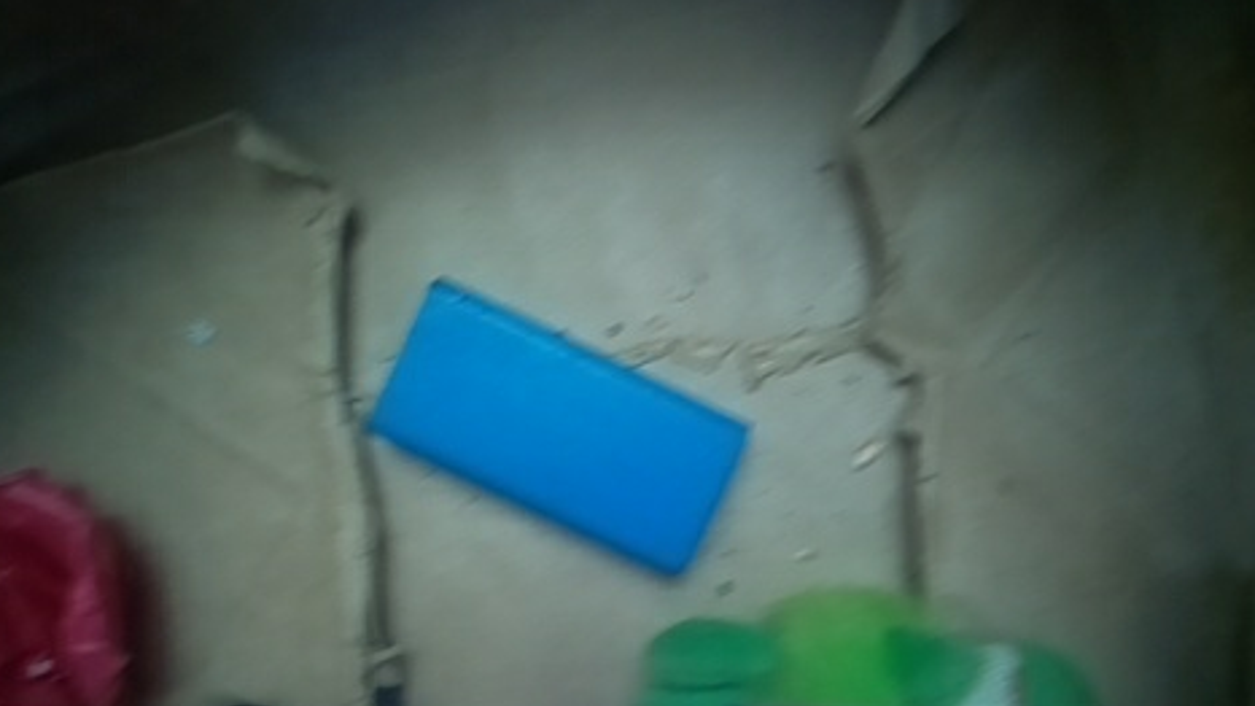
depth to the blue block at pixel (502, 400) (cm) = 15.9
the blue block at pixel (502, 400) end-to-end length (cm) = 6.3
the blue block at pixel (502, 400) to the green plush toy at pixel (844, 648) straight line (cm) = 7.6
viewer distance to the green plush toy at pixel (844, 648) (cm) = 16.0
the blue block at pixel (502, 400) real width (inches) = 1.2
